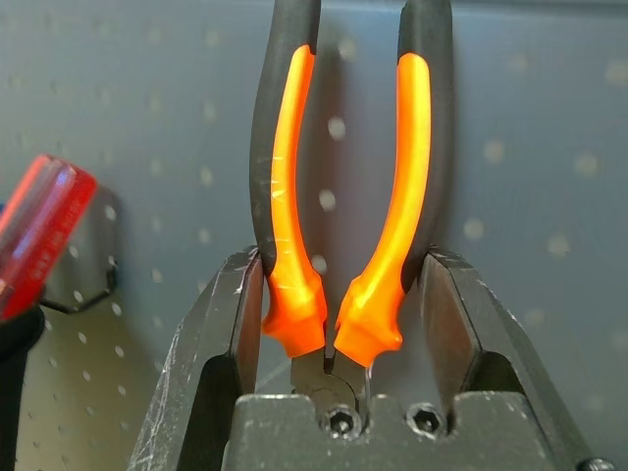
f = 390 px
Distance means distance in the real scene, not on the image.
Question: What is the Euclidean distance between the spot at (541,389) and the spot at (526,267)? Roughly is fine. Reply in plain English.
Answer: Straight-line distance, the spot at (541,389) to the spot at (526,267): 6 cm.

Question: As seen in the photo, which lies farther from the camera: the spot at (541,389) or the spot at (527,279)? Use a full sentence.
Answer: Of the spot at (541,389) and the spot at (527,279), the camera is farther from the spot at (527,279).

Question: Check whether the distance from the camera to the spot at (130,245) exceeds 40 cm.
Answer: no

Question: So how far away from us is the spot at (210,418) in this picture? Roughly is fine. Use a full sentence.
Answer: In camera coordinates, the spot at (210,418) has a depth of 8 cm.

Question: How far does the camera sit from the spot at (384,185)? Roughly is fine. Use a full sentence.
Answer: In this image, the depth of the spot at (384,185) is roughly 13 cm.

Question: What depth would a depth sensor at the camera report for the spot at (462,426)? Roughly is fine. Use a full sentence.
Answer: The range from the camera to the spot at (462,426) is 6 cm.

